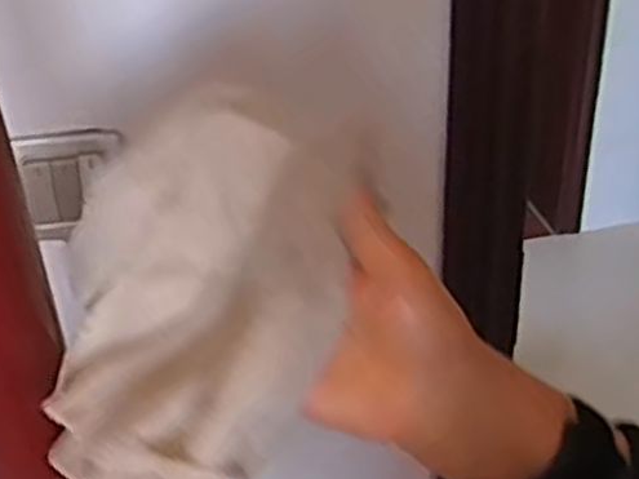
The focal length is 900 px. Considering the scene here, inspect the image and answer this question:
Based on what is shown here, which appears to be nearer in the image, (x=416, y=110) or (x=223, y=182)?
(x=223, y=182)

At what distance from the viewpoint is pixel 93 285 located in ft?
1.425

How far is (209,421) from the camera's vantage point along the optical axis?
35.5 cm

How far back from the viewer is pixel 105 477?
0.363m

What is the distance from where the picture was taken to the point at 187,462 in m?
0.350

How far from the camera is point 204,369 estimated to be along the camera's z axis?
383mm

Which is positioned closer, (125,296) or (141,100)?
(125,296)

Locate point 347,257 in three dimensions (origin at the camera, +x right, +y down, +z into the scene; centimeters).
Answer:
(1.3, 0.8, 39.4)

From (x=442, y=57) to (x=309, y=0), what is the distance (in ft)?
0.383

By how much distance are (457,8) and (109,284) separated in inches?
15.79

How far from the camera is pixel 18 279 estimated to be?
0.393 meters

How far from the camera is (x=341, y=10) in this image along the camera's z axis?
702mm

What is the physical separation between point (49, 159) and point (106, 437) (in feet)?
1.222

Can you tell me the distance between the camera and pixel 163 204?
0.425m

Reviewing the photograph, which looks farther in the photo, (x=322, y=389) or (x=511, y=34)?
(x=511, y=34)

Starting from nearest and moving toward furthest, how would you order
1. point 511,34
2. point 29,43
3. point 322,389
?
point 322,389 → point 29,43 → point 511,34

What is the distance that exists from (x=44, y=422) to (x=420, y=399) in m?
0.165

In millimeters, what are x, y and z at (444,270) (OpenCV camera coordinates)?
(112, 28, 796)

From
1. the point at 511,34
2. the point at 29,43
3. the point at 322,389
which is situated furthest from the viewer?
the point at 511,34

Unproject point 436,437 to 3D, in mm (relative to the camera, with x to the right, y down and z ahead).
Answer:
(54, 90, 407)

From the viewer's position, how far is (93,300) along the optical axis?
43.2 cm

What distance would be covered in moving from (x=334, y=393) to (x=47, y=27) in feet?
1.266

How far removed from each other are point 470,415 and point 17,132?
43.1 centimetres
